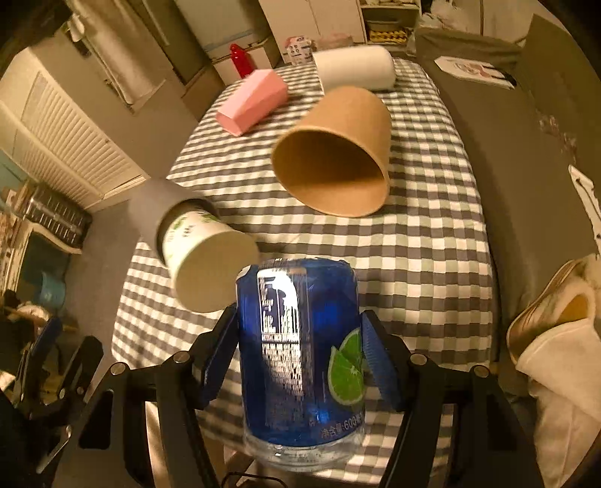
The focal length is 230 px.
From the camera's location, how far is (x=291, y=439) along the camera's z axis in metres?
0.075

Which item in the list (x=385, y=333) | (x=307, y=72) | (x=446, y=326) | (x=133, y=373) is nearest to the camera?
(x=133, y=373)

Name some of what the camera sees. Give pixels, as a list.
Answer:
- blue-labelled clear plastic cup [301,357]

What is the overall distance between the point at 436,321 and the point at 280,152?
167 millimetres

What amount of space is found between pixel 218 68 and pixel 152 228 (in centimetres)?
205.2

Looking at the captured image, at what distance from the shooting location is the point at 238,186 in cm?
24.2

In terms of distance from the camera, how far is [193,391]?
61mm

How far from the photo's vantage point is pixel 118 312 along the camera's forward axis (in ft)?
0.740

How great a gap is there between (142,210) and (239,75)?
199.7cm

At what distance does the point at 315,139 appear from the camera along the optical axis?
0.639 ft

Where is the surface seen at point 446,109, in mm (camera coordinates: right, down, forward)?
(192, -188, 218)

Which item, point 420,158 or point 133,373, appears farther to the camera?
point 420,158

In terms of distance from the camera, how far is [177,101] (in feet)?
3.727

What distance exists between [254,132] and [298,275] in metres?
0.255

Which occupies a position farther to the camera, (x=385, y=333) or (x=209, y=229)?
(x=209, y=229)

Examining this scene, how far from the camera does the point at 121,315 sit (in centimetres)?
22.1

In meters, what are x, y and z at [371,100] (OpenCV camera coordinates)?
(0.057, -0.122, 0.151)

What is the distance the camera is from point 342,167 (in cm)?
20.7
